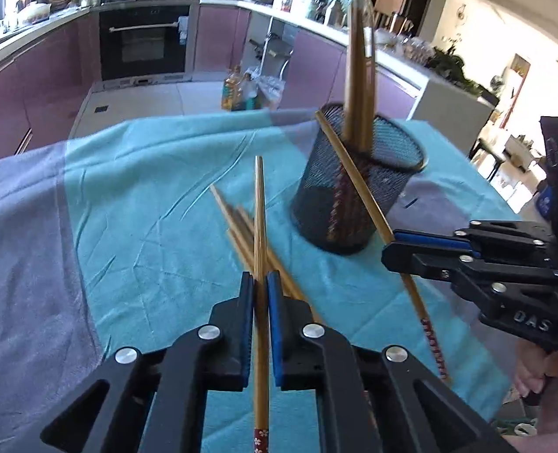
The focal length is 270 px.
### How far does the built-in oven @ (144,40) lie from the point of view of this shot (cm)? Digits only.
163.2

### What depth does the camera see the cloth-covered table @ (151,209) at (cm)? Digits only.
20.0

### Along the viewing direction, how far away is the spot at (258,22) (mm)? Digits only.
1578

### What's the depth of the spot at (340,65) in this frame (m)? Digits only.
0.961

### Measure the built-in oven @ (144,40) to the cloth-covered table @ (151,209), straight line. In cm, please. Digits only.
231.6

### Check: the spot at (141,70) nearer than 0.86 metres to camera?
No

